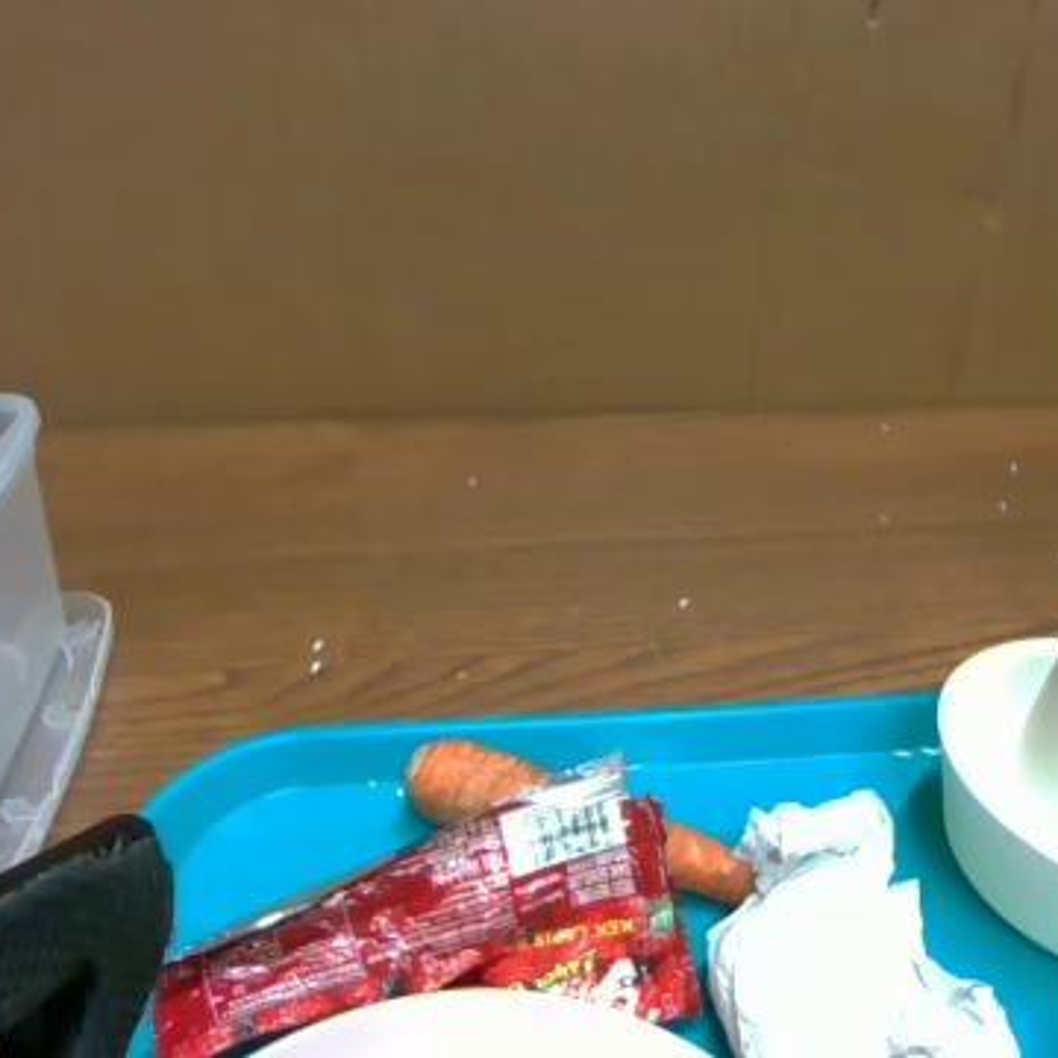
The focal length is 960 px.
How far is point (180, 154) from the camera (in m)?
0.520
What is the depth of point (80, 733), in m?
0.341
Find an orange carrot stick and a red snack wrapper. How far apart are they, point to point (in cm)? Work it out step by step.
Orange carrot stick: at (465, 777), depth ≈ 30.3 cm
Red snack wrapper: at (518, 906), depth ≈ 26.4 cm
Offset across the image ≈ 3.3 cm
Depth offset = 30.3 - 26.4 = 3.9 cm
Straight-line distance = √(offset across the image² + depth offset²) = √(3.3² + 3.9²) = 5.1 cm
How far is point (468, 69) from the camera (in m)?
0.519
